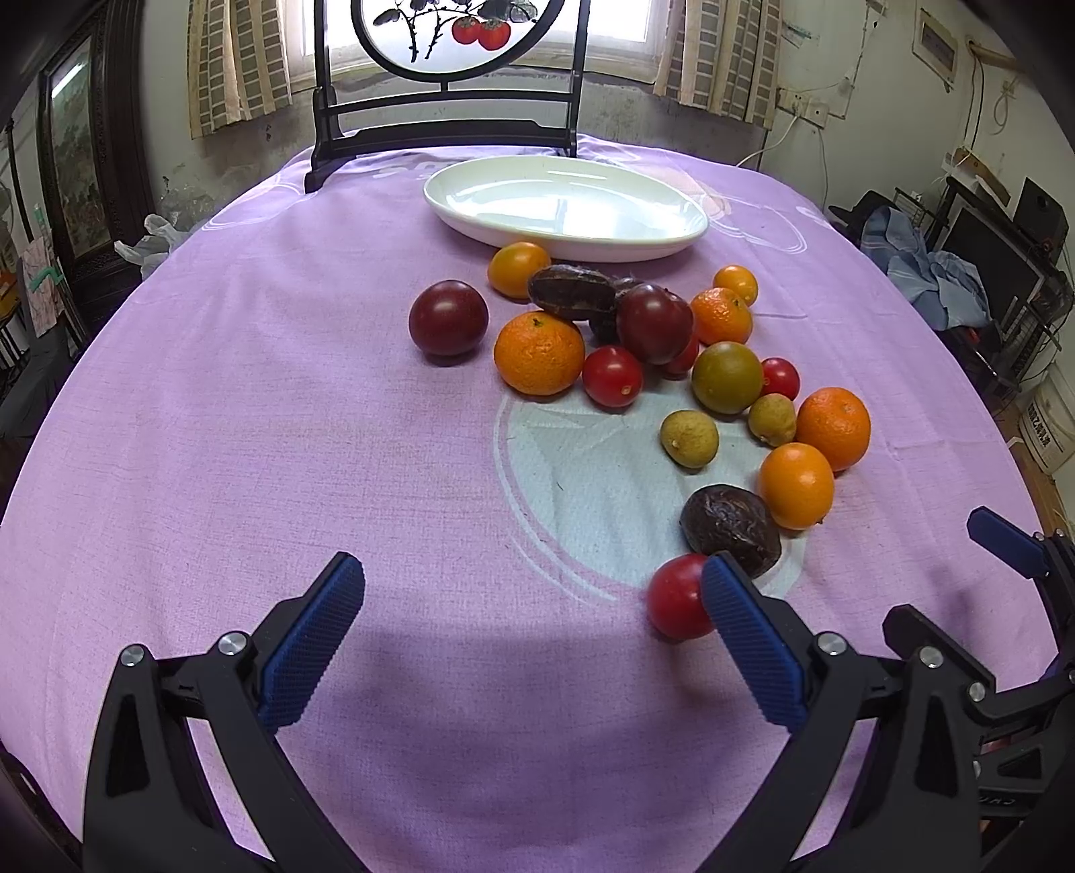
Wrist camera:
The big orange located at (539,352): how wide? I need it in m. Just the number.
0.043
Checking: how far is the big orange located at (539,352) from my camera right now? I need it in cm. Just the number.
18.3
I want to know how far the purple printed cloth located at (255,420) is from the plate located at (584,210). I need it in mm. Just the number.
334
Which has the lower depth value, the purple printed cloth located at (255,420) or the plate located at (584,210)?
purple printed cloth
